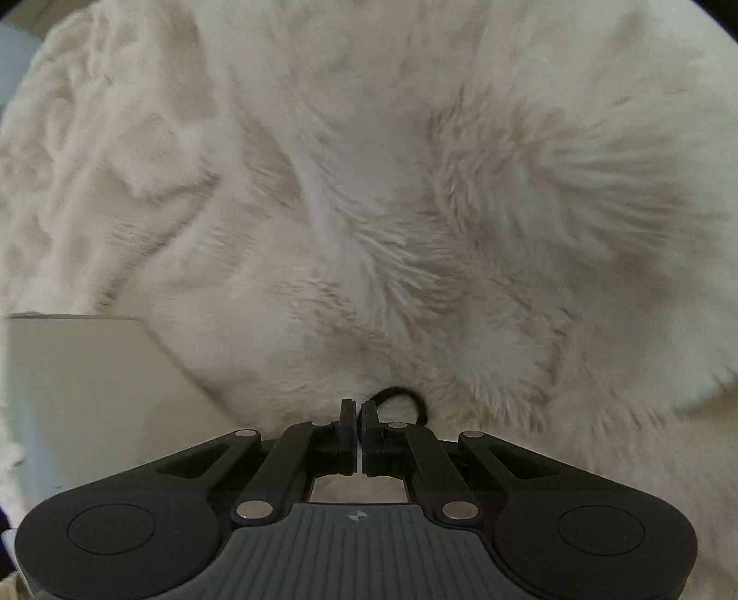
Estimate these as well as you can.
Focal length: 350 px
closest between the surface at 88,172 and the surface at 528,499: the surface at 528,499
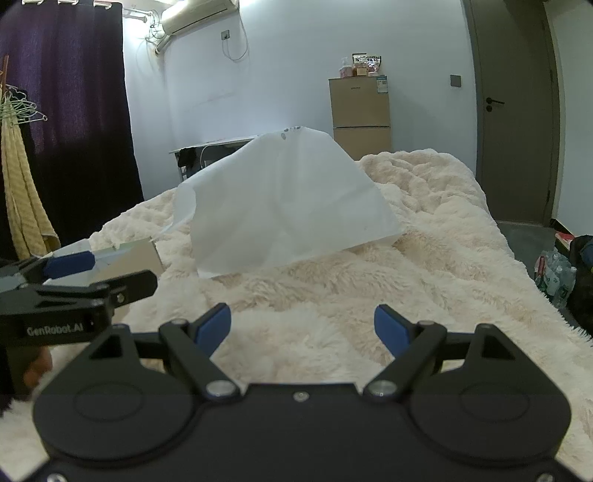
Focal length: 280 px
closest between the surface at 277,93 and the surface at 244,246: the surface at 244,246
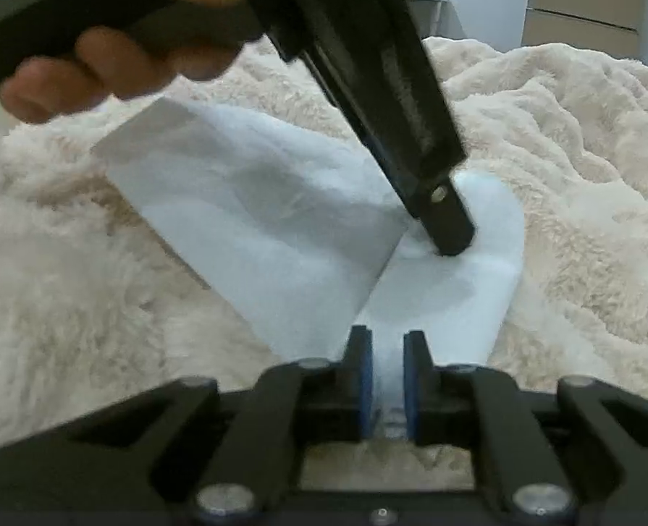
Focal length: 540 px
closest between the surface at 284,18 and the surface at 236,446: the surface at 236,446
